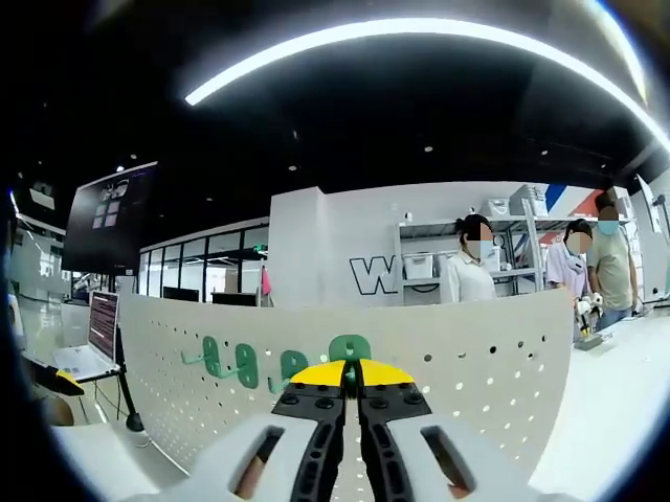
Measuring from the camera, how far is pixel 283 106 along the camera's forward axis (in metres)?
1.736

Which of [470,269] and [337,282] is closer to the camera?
[470,269]

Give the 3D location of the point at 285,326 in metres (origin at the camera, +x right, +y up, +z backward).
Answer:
(-0.050, -0.057, -0.169)

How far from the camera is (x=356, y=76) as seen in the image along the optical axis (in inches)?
57.23

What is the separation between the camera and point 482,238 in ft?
3.886

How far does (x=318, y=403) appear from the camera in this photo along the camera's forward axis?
6.4 cm

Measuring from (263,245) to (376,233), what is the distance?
2007mm

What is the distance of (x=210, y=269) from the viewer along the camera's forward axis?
12.806 feet

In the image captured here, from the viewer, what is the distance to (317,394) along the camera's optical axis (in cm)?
7.0

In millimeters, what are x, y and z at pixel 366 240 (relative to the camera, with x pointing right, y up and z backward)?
(248, 205, -2767)

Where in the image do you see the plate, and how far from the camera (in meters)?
(471, 356), 0.132 meters

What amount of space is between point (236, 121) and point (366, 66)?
1.430 m

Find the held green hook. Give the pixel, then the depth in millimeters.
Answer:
(347,347), 125 millimeters

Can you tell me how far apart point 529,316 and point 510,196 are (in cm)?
301.9

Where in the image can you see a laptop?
(90, 340)

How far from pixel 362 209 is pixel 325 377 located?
9.395 feet

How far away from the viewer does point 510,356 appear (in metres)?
0.123

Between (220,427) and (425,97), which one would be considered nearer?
(220,427)

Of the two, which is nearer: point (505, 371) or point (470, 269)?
point (505, 371)

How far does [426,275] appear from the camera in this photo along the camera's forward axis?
6.484ft
